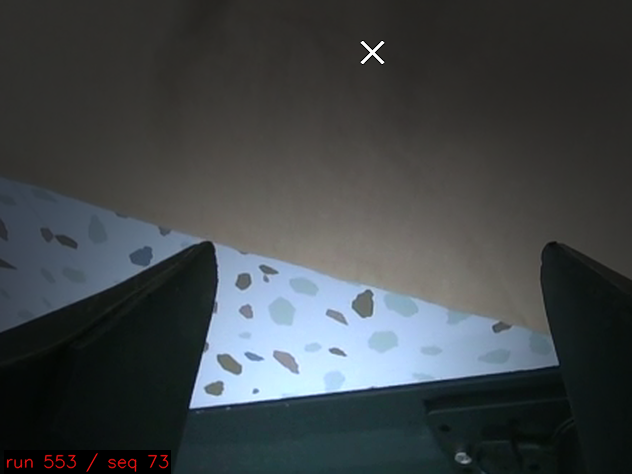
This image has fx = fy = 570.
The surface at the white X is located 4 inches from the end effector's fingertips.
